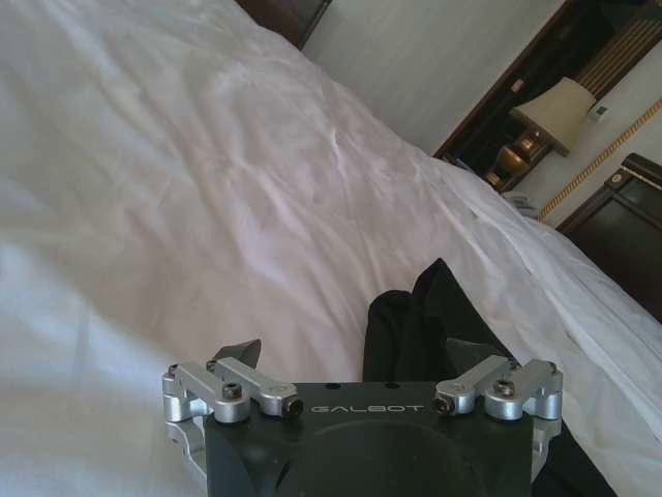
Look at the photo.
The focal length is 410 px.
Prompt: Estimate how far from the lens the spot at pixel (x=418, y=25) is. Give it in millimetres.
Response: Around 3170 millimetres

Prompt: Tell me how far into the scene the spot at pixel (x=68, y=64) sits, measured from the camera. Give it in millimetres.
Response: Around 338 millimetres

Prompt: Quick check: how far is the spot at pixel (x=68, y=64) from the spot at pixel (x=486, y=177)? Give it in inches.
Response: Around 101.8 inches

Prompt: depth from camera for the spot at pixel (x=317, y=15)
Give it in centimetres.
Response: Around 263.5 centimetres

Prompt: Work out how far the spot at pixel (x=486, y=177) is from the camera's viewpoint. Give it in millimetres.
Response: Around 2603 millimetres

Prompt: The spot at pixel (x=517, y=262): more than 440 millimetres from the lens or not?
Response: Yes

